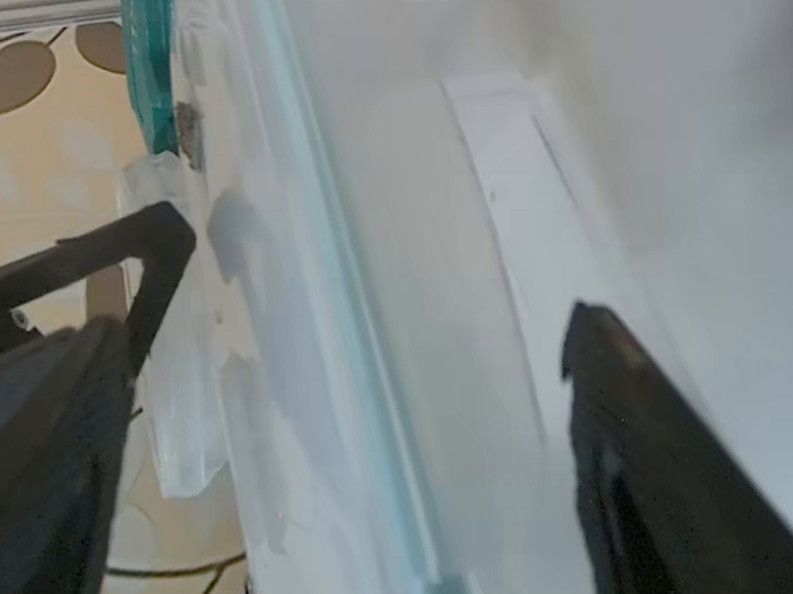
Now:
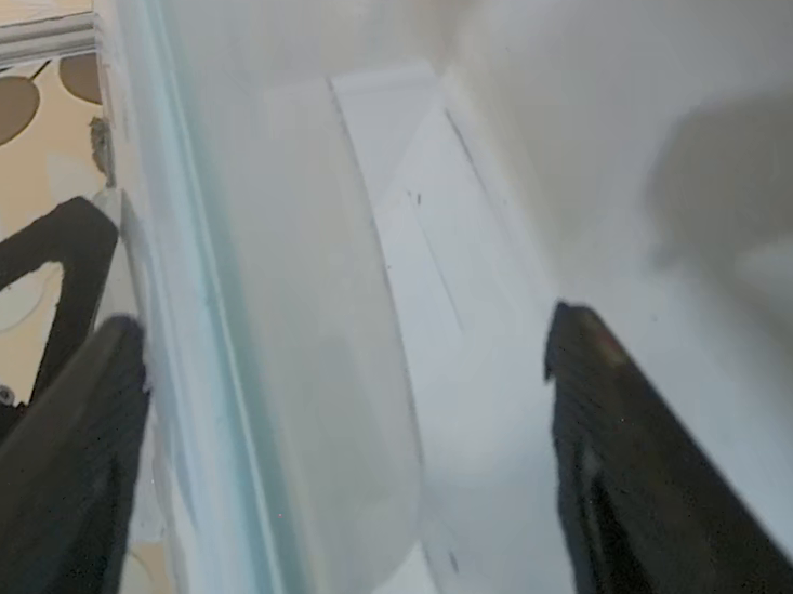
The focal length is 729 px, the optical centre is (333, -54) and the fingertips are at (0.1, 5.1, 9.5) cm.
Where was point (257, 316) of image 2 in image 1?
[395, 305]
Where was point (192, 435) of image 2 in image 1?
[333, 417]
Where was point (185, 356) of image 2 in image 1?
[322, 343]
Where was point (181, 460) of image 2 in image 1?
[317, 440]
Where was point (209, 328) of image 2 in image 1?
[349, 317]
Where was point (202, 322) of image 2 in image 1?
[341, 312]
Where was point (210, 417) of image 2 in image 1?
[352, 400]
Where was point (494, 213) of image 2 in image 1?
[574, 215]
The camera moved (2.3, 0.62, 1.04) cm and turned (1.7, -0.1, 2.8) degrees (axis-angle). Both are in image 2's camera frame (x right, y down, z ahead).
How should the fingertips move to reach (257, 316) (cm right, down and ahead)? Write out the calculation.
In image 1: (395, 305)
Lens distortion: small
Without the rotation = (395, 305) rotated by (-1.7, 0.1, -2.8) degrees = (416, 329)
Disparity in x = 416 − 257 = 159 px
Pixels from centre = 416 − 333 = 83 px
Depth = (focal length × move right − pixels from centre × move ahead) / disparity = (729 × 2.3 − 83 × 1.04) / 159 = (1676.7 − 86.32) / 159 = 1590.38 / 159 = 10.0 cm
Right of the camera ≈ -1.1 cm
Down from the camera ≈ 4.7 cm
From the fingertips = (right, down, depth) − fingertips = (-1.1, 4.7, 10.0) − (0.1, 5.1, 9.5) = (-1.2, -0.4, 0.5) cm
Between the fingers? maybe
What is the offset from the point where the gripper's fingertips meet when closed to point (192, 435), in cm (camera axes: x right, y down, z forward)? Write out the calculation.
In image 1: (333, 417)
Lens distortion: small
Without the rotation = (333, 417) rotated by (-1.7, 0.1, -2.8) degrees = (358, 448)
Disparity in x = 358 − 192 = 166 px
Pixels from centre = 358 − 333 = 25 px
Depth = (focal length × move right − pixels from centre × move ahead) / disparity = (729 × 2.3 − 25 × 1.04) / 166 = (1676.7 − 26) / 166 = 1650.7 / 166 = 9.9 cm
Right of the camera ≈ -2.0 cm
Down from the camera ≈ 6.2 cm
From the fingertips = (right, down, depth) − fingertips = (-2.0, 6.2, 9.9) − (0.1, 5.1, 9.5) = (-2.1, 1.1, 0.4) cm
Between the fingers? maybe
